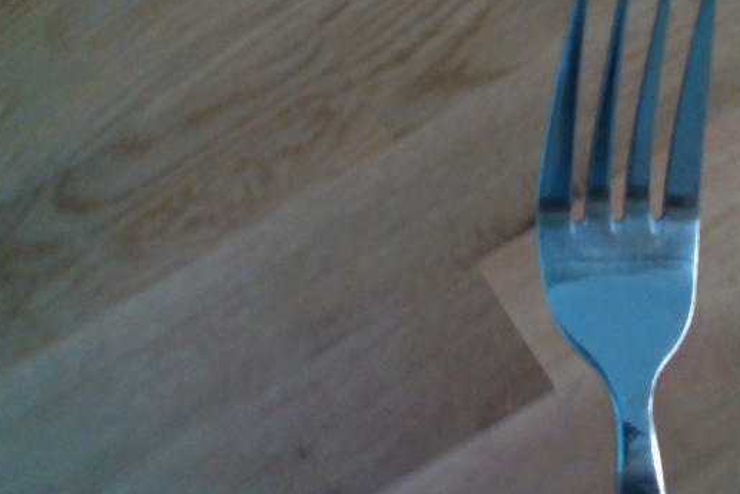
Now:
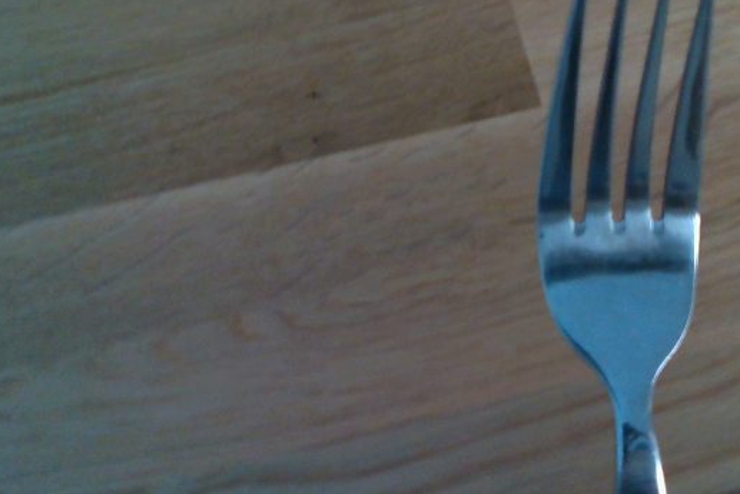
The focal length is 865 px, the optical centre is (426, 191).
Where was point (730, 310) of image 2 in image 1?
out of view
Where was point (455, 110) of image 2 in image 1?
[468, 443]
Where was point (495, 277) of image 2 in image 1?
out of view
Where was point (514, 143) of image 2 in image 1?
[545, 461]
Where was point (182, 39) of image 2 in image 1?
[140, 461]
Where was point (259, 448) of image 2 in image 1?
out of view
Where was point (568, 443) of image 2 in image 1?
out of view
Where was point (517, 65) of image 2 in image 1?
[518, 365]
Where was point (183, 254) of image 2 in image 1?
out of view
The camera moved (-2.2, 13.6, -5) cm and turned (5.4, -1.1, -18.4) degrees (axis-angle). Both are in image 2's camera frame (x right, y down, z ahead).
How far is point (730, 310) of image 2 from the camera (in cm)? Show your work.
Same point in image 1: out of view, so can't triangulate
Estimated depth ≈ 30.3 cm
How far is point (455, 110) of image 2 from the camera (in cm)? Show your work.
Same point in image 1: (468, 443)
Lens distortion: small
Corrected for the turn = (468, 443) rotated by (-5.4, 1.1, 18.4) degrees = (388, 536)
Parallax in y = 536 - 110 = 426 px
Pixels from centre = 536 - 191 = 345 px
Depth = (focal length · move down - pixels from centre · move ahead) / parallax = (865 · 13.6 - 345 · (-5)) / 426 = (11764 - (-1725)) / 426 = 13489 / 426 = 31.7 cm
